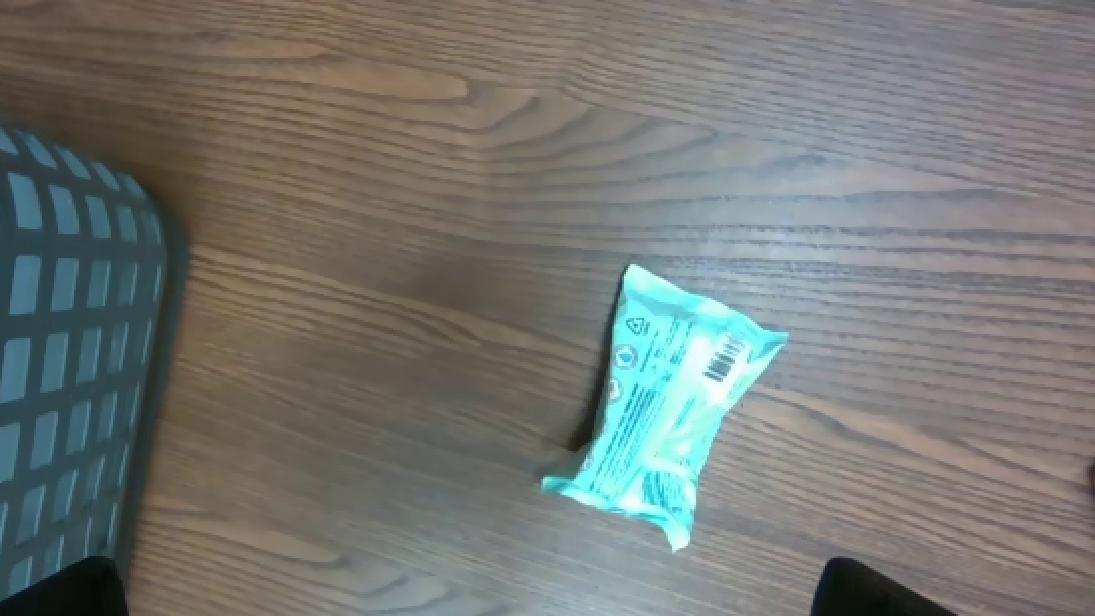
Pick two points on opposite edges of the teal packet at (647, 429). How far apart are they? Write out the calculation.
True size ≈ 12.1 cm
Edges: (610, 509), (709, 298)
Apparent size = √((709 - 610)² + (509 - 298)²) = 233 px
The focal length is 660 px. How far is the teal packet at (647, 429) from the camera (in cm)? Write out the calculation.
Distance from the camera = focal length × true size / apparent size = 660 × 12.1 / 233 = 34.3 cm
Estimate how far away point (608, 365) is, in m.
0.350
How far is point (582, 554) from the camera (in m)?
0.373
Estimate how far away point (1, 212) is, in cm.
23.6
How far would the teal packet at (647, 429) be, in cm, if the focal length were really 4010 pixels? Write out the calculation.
Distance from the camera = focal length × true size / apparent size = 4010 × 12.1 / 233 = 208.2 cm
